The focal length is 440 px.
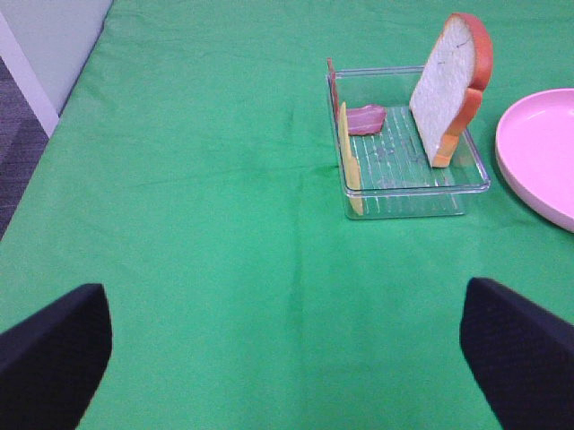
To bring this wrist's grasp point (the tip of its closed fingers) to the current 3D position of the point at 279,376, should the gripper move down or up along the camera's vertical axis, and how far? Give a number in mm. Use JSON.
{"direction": "down", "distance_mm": 109}

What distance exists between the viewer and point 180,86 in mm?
586

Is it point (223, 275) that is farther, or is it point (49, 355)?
point (223, 275)

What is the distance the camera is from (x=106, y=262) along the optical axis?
1.363ft

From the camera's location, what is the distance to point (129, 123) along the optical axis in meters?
0.542

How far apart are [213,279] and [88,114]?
0.969ft

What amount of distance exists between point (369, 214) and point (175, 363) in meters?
0.220

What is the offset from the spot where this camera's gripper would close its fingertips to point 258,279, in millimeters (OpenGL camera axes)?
(-24, -44, -280)

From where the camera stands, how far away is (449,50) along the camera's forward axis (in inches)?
17.45

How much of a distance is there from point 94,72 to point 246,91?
0.708 ft

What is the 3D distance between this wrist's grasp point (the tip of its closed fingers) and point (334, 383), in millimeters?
251

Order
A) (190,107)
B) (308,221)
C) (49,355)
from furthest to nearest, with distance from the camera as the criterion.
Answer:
(190,107), (308,221), (49,355)

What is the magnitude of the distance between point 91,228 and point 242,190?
0.155 meters

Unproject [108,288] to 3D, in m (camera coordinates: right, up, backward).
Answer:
(-0.158, -0.084, -0.398)

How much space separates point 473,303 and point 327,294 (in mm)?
280

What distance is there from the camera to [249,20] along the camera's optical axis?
27.17 inches

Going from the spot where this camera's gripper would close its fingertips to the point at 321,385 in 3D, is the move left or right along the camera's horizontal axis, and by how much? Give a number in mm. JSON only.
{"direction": "right", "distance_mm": 28}

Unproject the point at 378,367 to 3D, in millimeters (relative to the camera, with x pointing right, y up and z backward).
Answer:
(73, -135, -348)

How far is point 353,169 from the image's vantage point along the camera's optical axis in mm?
428

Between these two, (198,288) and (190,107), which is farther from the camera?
(190,107)

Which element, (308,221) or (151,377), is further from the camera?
(308,221)

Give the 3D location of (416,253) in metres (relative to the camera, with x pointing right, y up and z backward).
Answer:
(0.122, -0.054, -0.414)

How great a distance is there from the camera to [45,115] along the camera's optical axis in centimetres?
55.9

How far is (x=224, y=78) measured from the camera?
0.595 meters

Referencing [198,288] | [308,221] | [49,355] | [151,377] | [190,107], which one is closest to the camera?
[49,355]

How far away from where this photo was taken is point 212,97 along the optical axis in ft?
1.873

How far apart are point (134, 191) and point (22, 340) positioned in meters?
0.401
